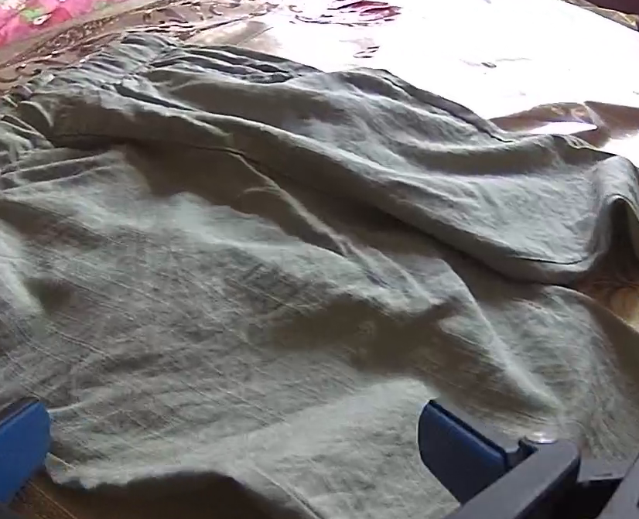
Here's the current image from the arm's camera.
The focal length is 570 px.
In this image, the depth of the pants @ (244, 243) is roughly twenty-five centimetres.
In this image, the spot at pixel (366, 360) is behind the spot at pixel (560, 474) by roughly fifteen centimetres.
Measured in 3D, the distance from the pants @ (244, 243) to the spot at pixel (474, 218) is thirteen centimetres.
